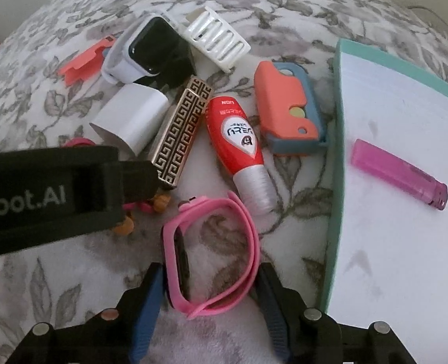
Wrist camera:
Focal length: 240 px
Q: I want to know how far the surface at x=36, y=283 is from the camera. A rough figure will do. Reply in plain English.
A: About 13cm.
Q: Find the depth of the pink lighter at x=399, y=174. A rough figure will do. Reply in plain English.
A: About 13cm.
Q: What's the camera's distance to the gold patterned bar at x=180, y=132? A rough figure will do. Reply in plain English.
A: About 15cm from the camera.
Q: Please give distance of the white clip at x=216, y=36 from the pink lighter at x=399, y=174. A rough figure will do. Reply in plain English.
A: About 16cm, straight-line.
Q: How far from the surface at x=39, y=91 is the red tube at x=239, y=136? A rough figure will do. Reply in plain English.
A: Around 26cm.
Q: I want to know how far the red tube at x=239, y=136 is from the camera. A rough figure will do. Reply in plain English.
A: About 14cm.
Q: depth of the white clip at x=216, y=36
A rough figure will do. Reply in plain English.
A: Roughly 16cm.
